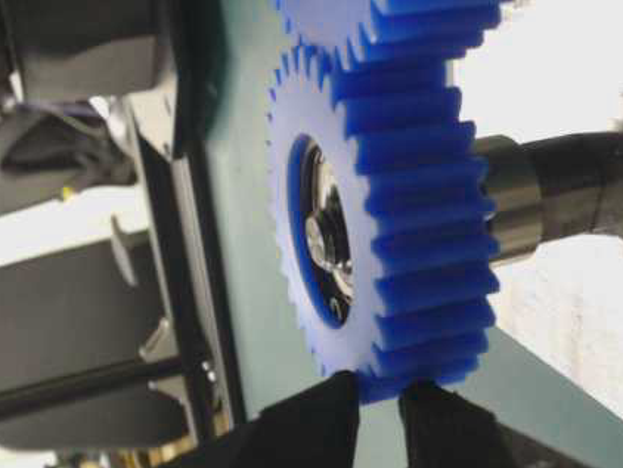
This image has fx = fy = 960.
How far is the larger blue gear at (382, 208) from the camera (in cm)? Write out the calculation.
True size: about 5.2 cm
Opposite edges: (357, 73), (414, 380)
Size in the image = sqrt((414 - 357)^2 + (380 - 73)^2) = 312 px
Distance from the camera = focal length * true size / size in the image = 960 * 5.2 / 312 = 16.0 cm
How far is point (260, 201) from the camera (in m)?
0.480
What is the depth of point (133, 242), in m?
1.540
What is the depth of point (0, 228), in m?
2.988
